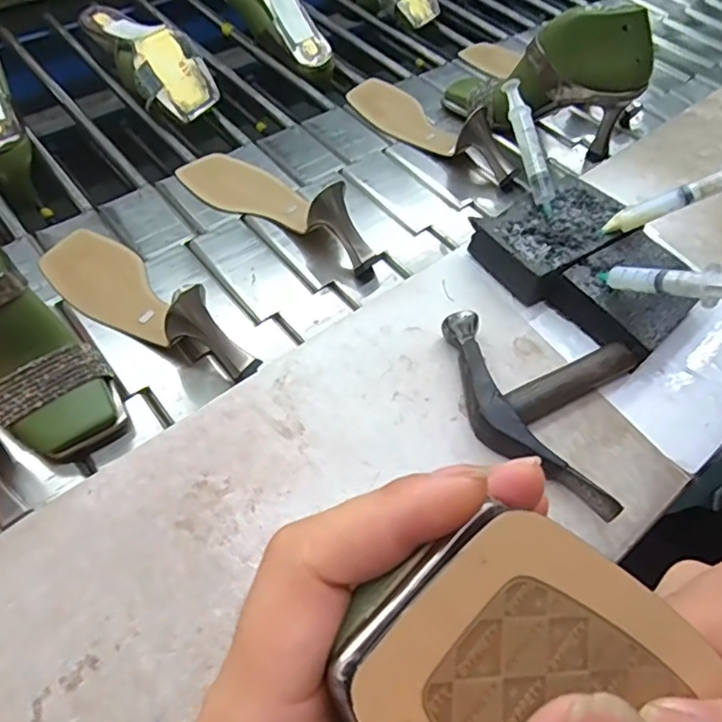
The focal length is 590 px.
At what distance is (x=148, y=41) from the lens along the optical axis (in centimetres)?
66.9

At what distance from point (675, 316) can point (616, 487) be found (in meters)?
0.141

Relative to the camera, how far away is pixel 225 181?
0.617 metres

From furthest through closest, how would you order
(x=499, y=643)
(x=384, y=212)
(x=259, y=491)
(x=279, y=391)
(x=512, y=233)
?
(x=384, y=212) → (x=512, y=233) → (x=279, y=391) → (x=259, y=491) → (x=499, y=643)

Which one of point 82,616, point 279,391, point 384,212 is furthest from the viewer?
point 384,212

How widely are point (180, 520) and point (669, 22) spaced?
3.473 ft

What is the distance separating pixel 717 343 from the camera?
468 mm

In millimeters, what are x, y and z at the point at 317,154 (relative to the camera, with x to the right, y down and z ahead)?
(-49, -233, 667)

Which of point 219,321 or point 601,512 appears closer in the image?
point 601,512

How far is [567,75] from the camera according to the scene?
0.630 meters

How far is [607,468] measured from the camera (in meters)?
0.400

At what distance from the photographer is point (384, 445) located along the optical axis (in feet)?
1.306

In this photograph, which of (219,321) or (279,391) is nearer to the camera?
(279,391)

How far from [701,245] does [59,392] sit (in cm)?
55.3

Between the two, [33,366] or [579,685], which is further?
[33,366]

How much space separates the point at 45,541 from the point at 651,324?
1.417 feet

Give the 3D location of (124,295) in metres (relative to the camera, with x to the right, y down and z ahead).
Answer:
(-0.209, -0.057, 0.521)

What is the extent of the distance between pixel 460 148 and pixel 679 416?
14.73 inches

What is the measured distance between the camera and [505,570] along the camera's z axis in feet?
0.438

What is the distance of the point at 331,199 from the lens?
1.765 feet

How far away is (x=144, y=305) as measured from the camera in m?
0.517

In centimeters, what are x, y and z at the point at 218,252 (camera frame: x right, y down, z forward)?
(-13.6, -10.4, 56.5)

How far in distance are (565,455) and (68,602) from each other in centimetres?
32.0
